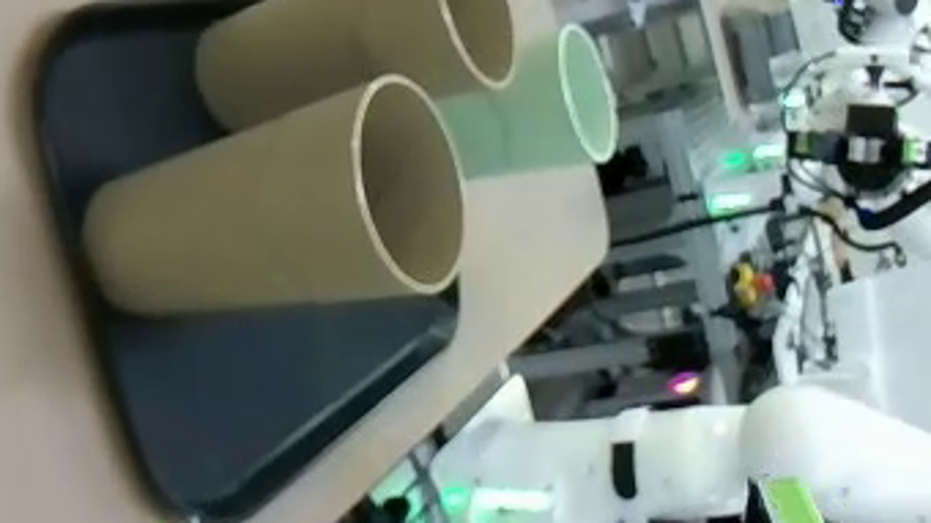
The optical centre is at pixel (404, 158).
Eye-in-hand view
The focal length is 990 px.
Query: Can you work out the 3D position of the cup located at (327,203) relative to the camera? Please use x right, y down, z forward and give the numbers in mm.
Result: (-28, 16, 338)
